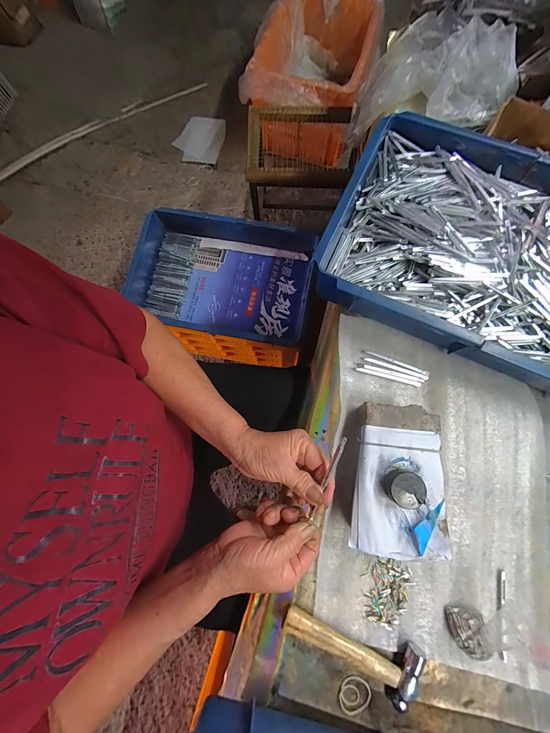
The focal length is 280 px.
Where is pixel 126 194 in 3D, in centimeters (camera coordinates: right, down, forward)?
(-53.7, -62.3, 100.8)

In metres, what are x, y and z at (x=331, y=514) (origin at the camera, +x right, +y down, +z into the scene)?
(0.072, 0.188, 0.354)

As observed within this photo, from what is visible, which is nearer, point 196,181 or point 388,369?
point 388,369

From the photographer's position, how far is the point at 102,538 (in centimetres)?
21.8

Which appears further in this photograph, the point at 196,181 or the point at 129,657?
the point at 196,181

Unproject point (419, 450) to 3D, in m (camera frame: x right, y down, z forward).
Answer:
(0.169, 0.098, 0.325)

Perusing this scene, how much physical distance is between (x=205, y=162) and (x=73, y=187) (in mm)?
480

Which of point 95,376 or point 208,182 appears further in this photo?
point 208,182

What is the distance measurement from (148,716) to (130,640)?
820mm

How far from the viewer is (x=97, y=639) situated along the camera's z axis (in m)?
0.205

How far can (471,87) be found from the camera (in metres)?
0.443

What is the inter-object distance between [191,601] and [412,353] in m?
0.380

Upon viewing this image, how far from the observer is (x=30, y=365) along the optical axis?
17.7 cm

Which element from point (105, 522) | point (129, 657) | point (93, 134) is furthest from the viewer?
point (93, 134)

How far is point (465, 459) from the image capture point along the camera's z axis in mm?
350

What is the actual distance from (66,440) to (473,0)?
32.97 inches

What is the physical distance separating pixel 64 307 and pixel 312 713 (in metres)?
0.482

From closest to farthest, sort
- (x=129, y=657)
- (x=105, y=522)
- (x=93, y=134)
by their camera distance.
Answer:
(x=105, y=522)
(x=129, y=657)
(x=93, y=134)

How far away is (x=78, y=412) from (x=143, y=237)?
1.954ft

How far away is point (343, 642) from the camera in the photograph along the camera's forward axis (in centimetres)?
31.1

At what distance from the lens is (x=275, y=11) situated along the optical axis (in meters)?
0.802

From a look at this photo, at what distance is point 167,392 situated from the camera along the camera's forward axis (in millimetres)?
310

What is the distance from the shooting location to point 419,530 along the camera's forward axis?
11.89 inches
